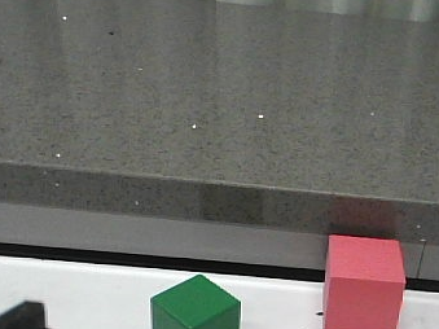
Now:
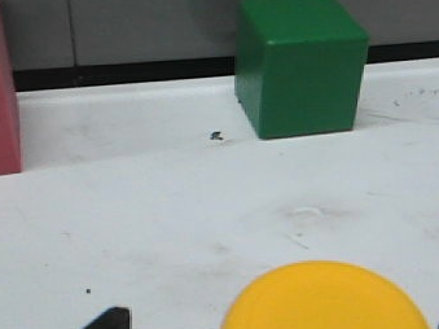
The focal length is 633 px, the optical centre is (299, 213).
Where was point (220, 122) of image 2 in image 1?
out of view
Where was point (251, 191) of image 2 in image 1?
out of view
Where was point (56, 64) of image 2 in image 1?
[409, 277]
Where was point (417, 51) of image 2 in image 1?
out of view
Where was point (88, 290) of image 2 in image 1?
out of view
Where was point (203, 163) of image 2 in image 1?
out of view
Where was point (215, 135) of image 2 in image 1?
out of view
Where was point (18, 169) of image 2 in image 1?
out of view
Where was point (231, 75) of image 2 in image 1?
out of view
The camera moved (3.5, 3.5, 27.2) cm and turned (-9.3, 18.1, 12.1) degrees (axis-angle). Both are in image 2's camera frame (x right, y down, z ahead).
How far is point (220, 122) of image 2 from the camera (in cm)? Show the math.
Same point in image 1: out of view, so can't triangulate
Estimated depth ≈ 30.6 cm
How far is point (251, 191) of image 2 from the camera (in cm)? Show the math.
Same point in image 1: out of view, so can't triangulate
Estimated depth ≈ 26.7 cm
